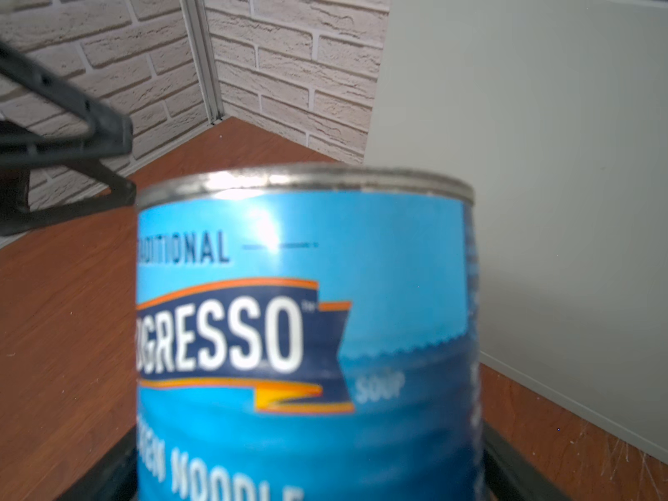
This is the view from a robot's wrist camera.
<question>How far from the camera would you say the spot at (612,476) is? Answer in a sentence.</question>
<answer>I'd estimate 31.6 cm.</answer>
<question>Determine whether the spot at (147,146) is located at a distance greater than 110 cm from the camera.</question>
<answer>no</answer>
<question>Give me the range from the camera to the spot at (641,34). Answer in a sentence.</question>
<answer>It's roughly 15.1 cm from the lens.</answer>
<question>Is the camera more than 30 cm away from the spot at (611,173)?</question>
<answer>no</answer>
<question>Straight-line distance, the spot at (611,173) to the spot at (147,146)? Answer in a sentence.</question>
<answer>My estimate is 77.8 cm.</answer>
